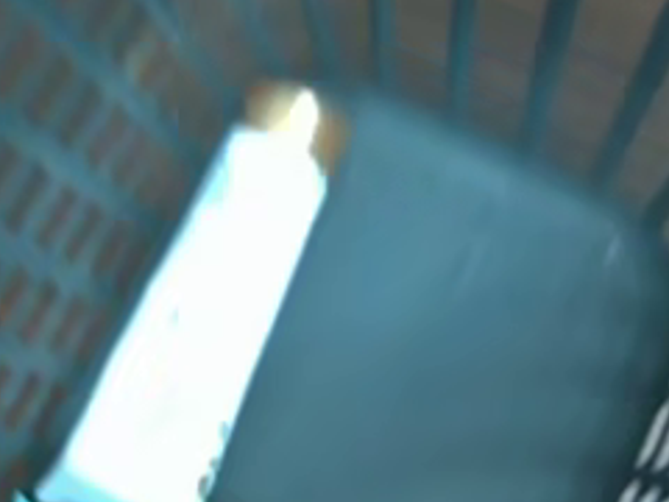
true distance pixel column 394, row 344 to pixel column 110, row 386 - 13cm
distance camera to pixel column 542, row 260 - 43cm
pixel column 439, row 347 depth - 42cm
viewer distance to pixel column 82, row 383 - 43cm
pixel column 110, row 386 depth from viewpoint - 43cm
